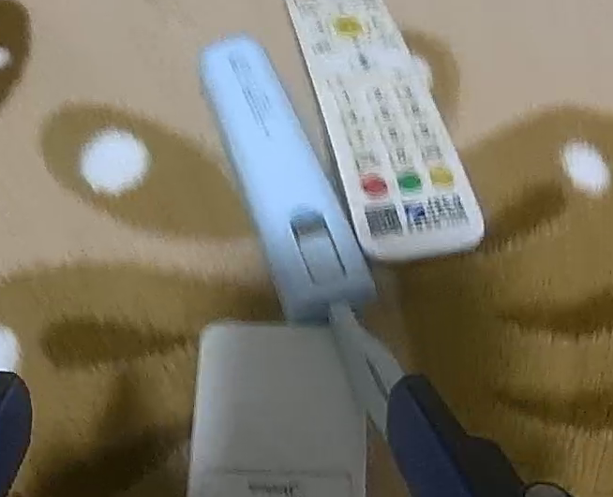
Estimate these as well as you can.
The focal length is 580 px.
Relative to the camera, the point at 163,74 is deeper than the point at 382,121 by 3 cm.
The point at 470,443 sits 9 cm from the camera.
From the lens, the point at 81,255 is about 19 cm away.
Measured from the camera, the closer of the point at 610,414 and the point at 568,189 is the point at 610,414.
